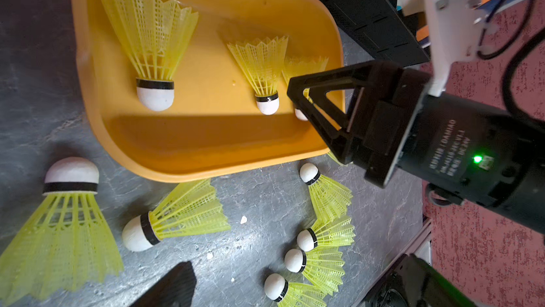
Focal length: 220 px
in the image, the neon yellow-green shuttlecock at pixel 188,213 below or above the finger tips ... Above.
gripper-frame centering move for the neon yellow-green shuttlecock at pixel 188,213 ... Left: 91 millimeters, then down: 40 millimeters.
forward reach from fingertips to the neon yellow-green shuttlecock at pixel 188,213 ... 76 millimeters.
